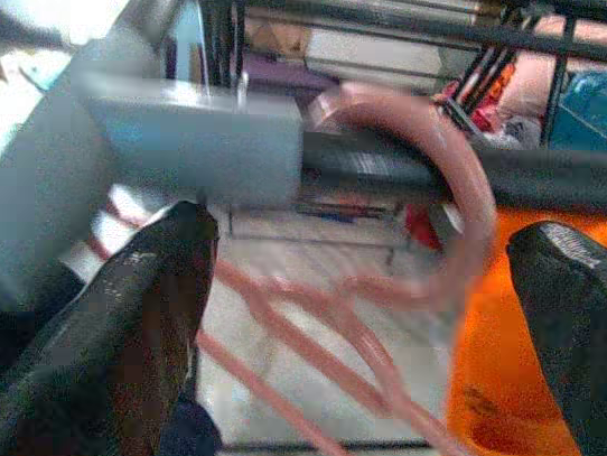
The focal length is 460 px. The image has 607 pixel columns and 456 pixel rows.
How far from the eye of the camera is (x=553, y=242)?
82 mm

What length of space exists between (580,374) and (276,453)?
0.874 m

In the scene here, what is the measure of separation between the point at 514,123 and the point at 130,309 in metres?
1.029

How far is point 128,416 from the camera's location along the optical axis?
6.4cm

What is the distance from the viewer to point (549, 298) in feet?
0.262

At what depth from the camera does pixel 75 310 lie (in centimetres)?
6.4

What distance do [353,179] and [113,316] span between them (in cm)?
5.1

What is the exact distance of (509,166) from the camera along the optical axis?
0.323ft

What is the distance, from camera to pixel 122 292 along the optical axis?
65mm

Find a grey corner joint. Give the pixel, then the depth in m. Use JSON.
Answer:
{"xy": [186, 138], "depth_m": 0.082}

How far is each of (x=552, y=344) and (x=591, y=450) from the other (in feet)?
0.055

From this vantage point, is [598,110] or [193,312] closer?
[193,312]

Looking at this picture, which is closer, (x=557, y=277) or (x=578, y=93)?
(x=557, y=277)

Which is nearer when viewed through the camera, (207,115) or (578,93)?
(207,115)

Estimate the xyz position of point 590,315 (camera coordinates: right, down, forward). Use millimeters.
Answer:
(44, 13, 68)

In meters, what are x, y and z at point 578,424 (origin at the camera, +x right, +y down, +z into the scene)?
(0.045, 0.032, 0.073)

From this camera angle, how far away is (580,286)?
0.232 feet

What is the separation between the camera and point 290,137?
0.280 ft
